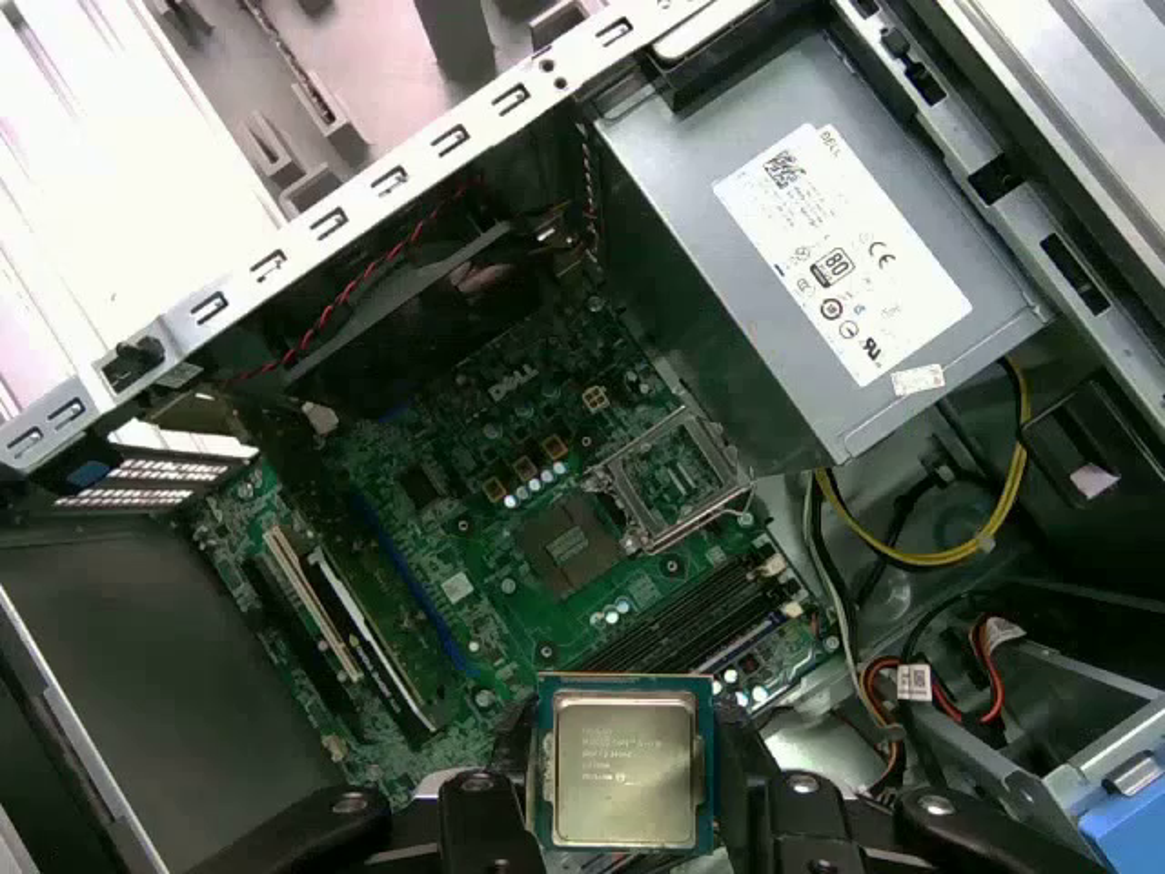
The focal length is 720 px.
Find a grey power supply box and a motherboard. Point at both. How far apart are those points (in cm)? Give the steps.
Grey power supply box: at (823, 286), depth ≈ 22.1 cm
Motherboard: at (536, 518), depth ≈ 36.1 cm
Offset in the image plane ≈ 12.9 cm
Depth offset = 36.1 - 22.1 = 14.0 cm
Straight-line distance = sqrt(offset in the image plane^2 + depth offset^2) = sqrt(12.9^2 + 14.0^2) = 19.0 cm
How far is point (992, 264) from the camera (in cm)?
21.5
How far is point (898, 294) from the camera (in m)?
0.22
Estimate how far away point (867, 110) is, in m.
0.23
